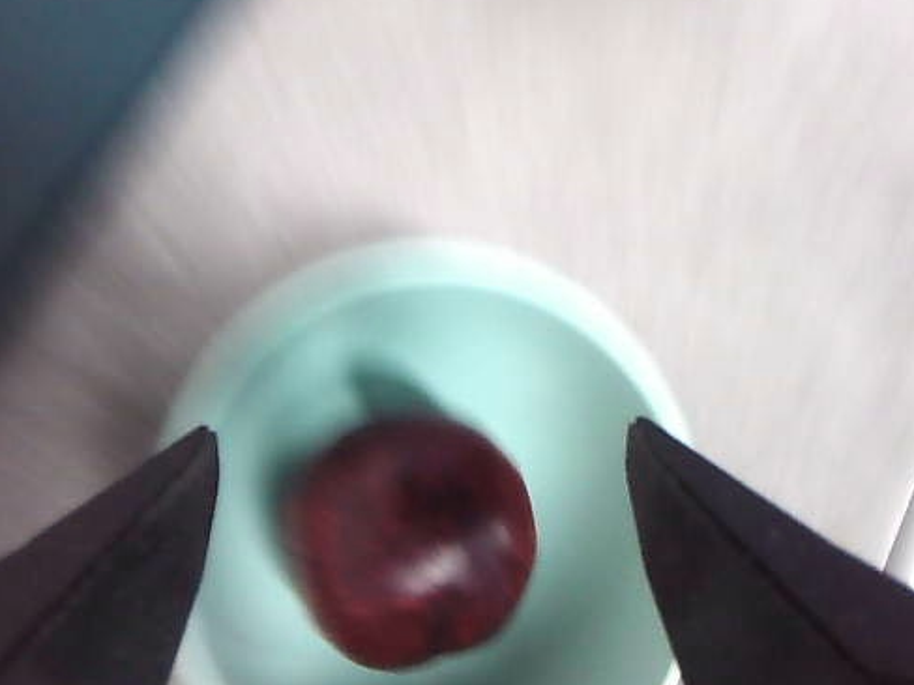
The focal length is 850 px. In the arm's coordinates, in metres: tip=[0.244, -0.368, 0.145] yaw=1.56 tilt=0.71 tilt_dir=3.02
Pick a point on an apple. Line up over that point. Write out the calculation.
Apple: pixel (409, 532)
Going straight down, the gripper lands at: (402, 482)
Offset right in the image: about 0.001 m
Offset up in the image: about -0.011 m
Image right, in the arm's axes = (cos(yaw), sin(yaw)) = (cos(1.56), sin(1.56)) = (0.011, 1.000)
Image up, in the arm's axes = (-sin(yaw), cos(yaw)) = (-1.000, 0.011)
Move = offset right * image right + offset up * image up = 0.001 * (0.011, 1.000) + (-0.011) * (-1.000, 0.011) = (0.011, 0.001) m
Target = tip + move = (0.244, -0.368) + (0.011, 0.001) = (0.255, -0.367) m
Distance to move = sqrt(0.011^2 + 0.001^2) = 0.011 m
Lined up already (within 0.02 m)? 0.011 < 0.02, so yes
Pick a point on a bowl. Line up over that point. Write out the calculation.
Bowl: pixel (480, 326)
Going straight down, the gripper lands at: (402, 482)
Offset right in the image: about 0.025 m
Offset up in the image: about 0.046 m
Image right, in the arm's axes = (cos(yaw), sin(yaw)) = (cos(1.56), sin(1.56)) = (0.011, 1.000)
Image up, in the arm's axes = (-sin(yaw), cos(yaw)) = (-1.000, 0.011)
Move = offset right * image right + offset up * image up = 0.025 * (0.011, 1.000) + 0.046 * (-1.000, 0.011) = (-0.046, 0.026) m
Target = tip + move = (0.244, -0.368) + (-0.046, 0.026) = (0.198, -0.342) m
Distance to move = sqrt((-0.046)^2 + 0.026^2) = 0.053 m
Lined up already (within 0.02 m)? 0.053 >= 0.02, so no
